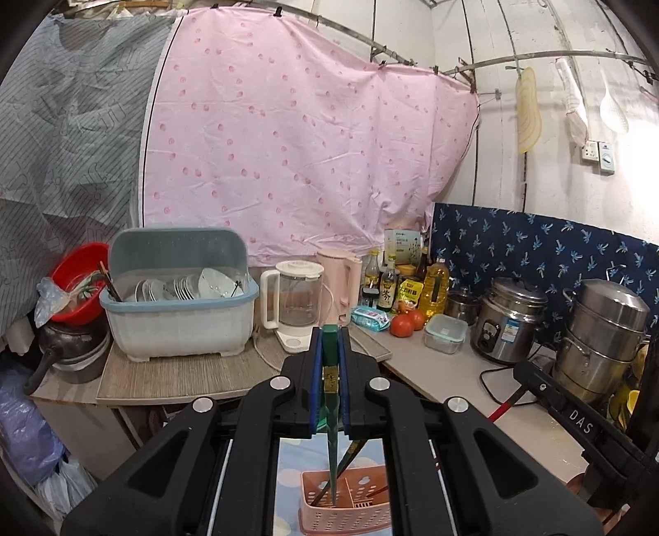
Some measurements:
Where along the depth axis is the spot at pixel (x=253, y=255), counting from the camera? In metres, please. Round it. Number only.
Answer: 0.82
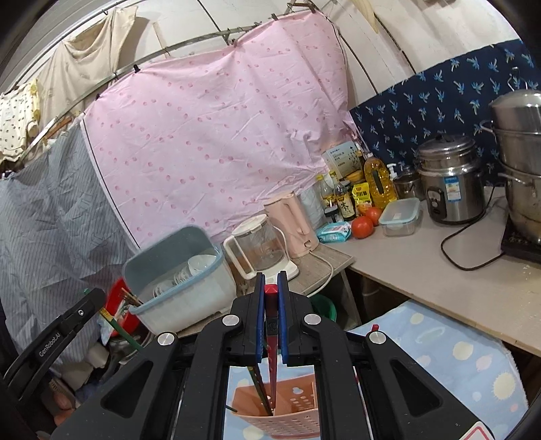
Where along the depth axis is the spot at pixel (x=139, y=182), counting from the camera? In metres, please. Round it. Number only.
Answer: 0.75
